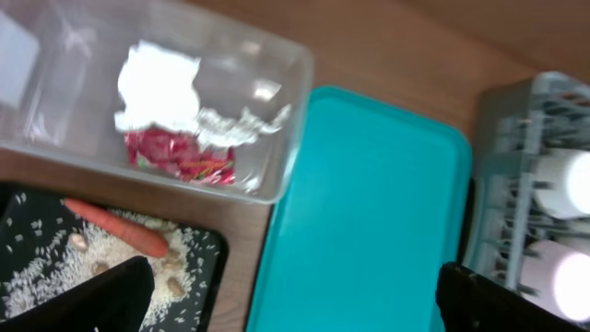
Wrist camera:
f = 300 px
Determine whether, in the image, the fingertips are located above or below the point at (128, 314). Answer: The fingertips appear above the point at (128, 314) in the image.
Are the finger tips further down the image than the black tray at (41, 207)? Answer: Yes.
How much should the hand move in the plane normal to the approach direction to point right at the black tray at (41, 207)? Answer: It's 0.300 m left and 0.124 m down in the gripper's frame.
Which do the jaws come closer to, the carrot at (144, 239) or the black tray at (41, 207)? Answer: The carrot is nearest.
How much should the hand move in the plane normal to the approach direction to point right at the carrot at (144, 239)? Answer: The sideways and vertical offset from the gripper's axis to the carrot at (144, 239) is 0.178 m left and 0.158 m down.
